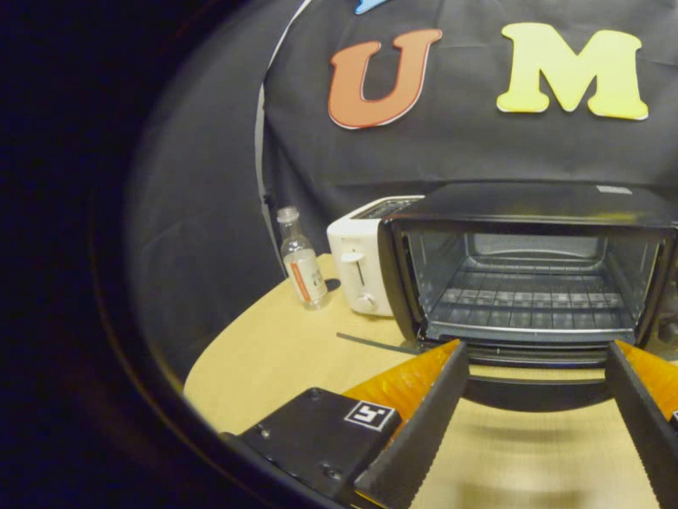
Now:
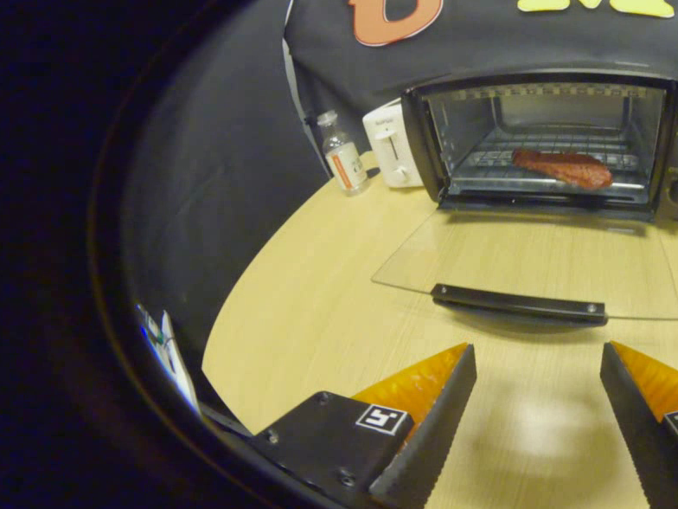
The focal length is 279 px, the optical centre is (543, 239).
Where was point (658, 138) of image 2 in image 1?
[650, 287]
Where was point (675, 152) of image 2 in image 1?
[667, 300]
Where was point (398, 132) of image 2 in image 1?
[367, 257]
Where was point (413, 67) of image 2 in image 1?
[382, 164]
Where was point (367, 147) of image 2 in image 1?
[326, 252]
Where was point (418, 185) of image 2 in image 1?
[386, 315]
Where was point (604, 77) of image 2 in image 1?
[607, 230]
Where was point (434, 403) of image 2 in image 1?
on the gripper
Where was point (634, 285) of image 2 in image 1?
hidden
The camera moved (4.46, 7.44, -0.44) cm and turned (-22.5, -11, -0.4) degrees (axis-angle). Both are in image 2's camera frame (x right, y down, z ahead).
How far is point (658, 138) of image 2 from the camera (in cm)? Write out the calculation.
In image 1: (650, 287)
Lens distortion: too large to triangulate
Depth ~ 25.2 cm
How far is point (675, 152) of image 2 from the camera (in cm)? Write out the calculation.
In image 1: (667, 300)
Lens distortion: too large to triangulate
Depth ~ 24.7 cm
